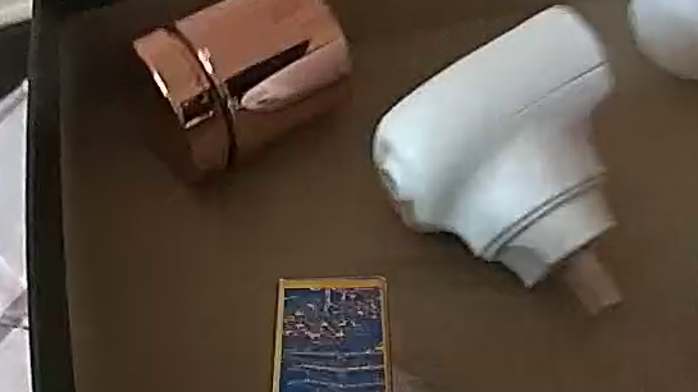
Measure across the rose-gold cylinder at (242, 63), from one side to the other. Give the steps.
True size: about 4.0 cm
Edges: (214, 3), (277, 137)
Size in pixels = sqrt((277 - 214)^2 + (137 - 3)^2) = 148 px
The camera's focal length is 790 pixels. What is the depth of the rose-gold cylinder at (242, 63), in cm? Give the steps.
Depth = focal length * true size / size in pixels = 790 * 4.0 / 148 = 21.4 cm
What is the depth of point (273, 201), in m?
0.22
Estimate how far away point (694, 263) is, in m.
0.20
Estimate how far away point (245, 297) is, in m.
0.20
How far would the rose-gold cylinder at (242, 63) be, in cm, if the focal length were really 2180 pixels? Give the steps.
Depth = focal length * true size / size in pixels = 2180 * 4.0 / 148 = 58.9 cm
